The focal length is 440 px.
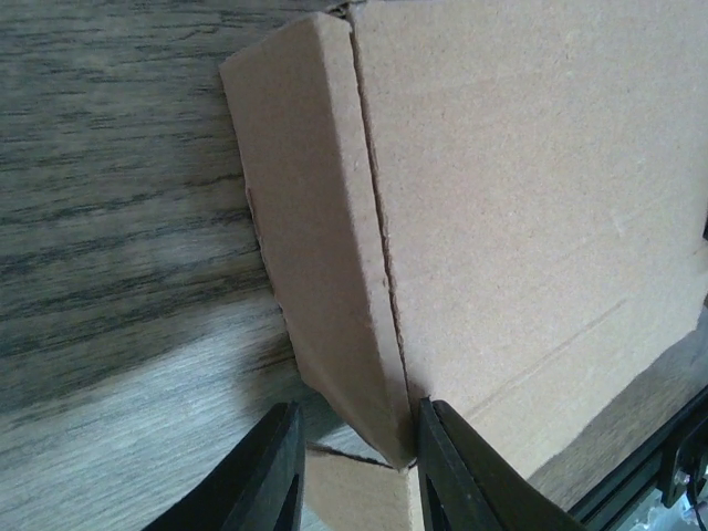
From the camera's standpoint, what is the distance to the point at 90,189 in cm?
9.4

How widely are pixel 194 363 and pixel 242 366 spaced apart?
0.014 m

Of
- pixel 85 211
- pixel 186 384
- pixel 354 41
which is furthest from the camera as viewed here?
pixel 186 384

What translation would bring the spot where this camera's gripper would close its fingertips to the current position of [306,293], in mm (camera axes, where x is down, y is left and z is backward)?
(-29, 13, -8)

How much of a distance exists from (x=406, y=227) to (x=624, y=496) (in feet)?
1.178

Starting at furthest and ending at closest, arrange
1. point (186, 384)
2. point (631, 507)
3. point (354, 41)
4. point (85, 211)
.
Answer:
point (631, 507)
point (186, 384)
point (85, 211)
point (354, 41)

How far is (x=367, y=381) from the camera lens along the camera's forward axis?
0.091 meters

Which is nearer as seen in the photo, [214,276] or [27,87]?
[27,87]

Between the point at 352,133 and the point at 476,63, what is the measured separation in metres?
0.030

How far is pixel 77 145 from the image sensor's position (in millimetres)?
91

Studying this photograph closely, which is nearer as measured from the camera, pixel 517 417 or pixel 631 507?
pixel 517 417

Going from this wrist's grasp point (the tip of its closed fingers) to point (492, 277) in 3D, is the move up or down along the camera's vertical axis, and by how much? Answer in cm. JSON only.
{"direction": "up", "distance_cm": 3.3}

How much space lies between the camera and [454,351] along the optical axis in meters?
0.095

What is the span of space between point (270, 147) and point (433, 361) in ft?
0.186

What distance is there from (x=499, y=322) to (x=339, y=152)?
59 mm

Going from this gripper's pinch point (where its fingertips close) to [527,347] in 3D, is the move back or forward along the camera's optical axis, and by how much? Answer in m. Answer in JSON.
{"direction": "forward", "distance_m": 0.018}

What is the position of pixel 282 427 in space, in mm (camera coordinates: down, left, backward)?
(28, 14, -77)

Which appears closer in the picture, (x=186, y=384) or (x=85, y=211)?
(x=85, y=211)

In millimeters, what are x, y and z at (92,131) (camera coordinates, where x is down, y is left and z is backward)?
(-30, 57, -92)

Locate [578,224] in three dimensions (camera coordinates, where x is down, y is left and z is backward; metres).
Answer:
(-0.012, -0.058, -0.113)

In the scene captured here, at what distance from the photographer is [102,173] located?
0.310 feet

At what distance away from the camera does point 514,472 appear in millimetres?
61

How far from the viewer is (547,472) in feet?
0.817

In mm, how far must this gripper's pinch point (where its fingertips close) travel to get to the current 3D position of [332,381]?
18

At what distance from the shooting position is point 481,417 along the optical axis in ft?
0.355

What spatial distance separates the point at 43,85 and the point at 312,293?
0.069m

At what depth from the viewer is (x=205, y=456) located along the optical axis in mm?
124
